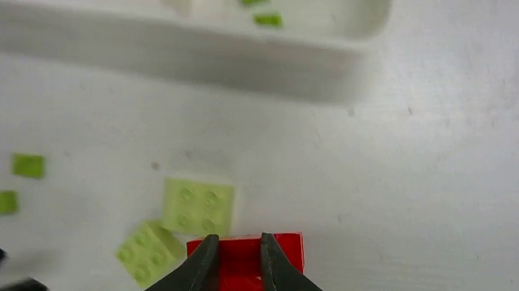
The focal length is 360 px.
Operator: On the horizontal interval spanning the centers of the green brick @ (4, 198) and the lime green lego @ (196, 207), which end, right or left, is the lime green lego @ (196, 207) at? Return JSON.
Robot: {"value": "right"}
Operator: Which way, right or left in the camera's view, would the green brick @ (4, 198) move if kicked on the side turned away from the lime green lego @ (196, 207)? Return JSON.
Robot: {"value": "right"}
